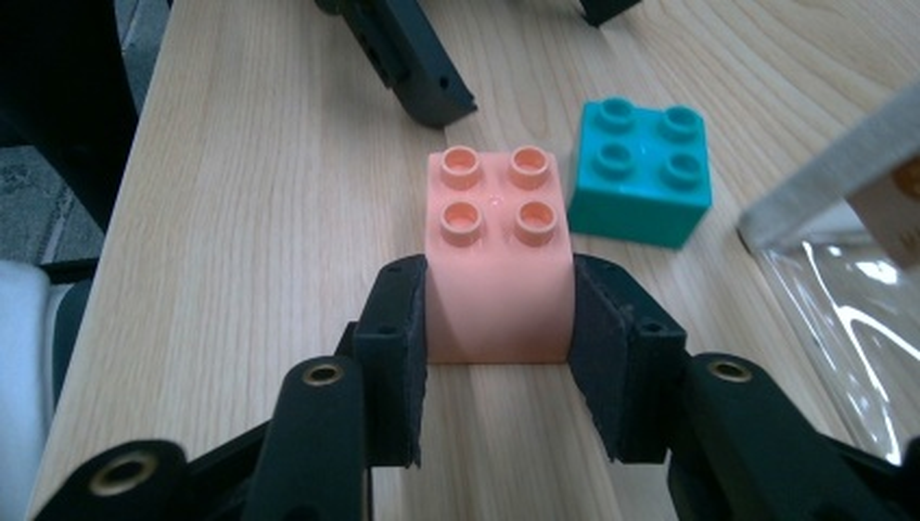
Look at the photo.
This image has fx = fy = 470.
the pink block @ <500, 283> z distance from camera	8.5 centimetres
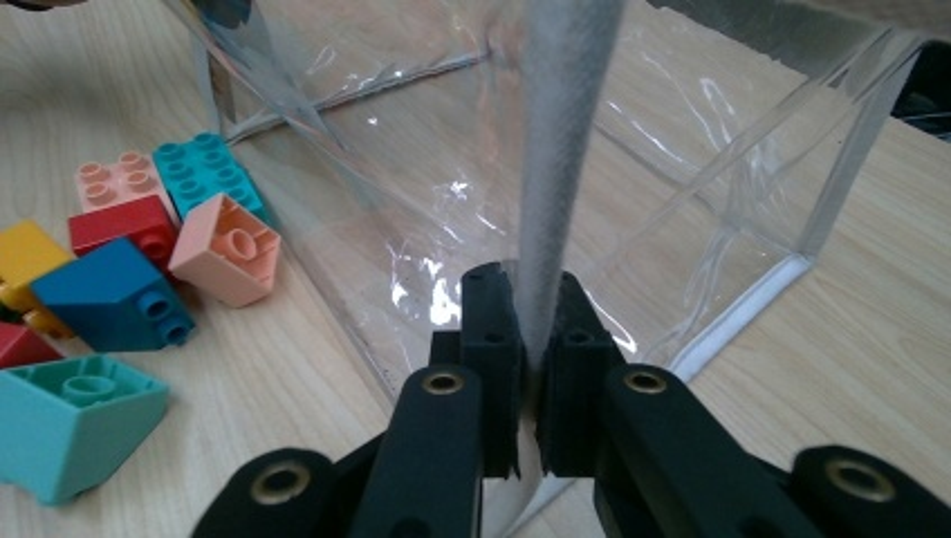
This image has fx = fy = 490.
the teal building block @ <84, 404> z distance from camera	14.8 centimetres
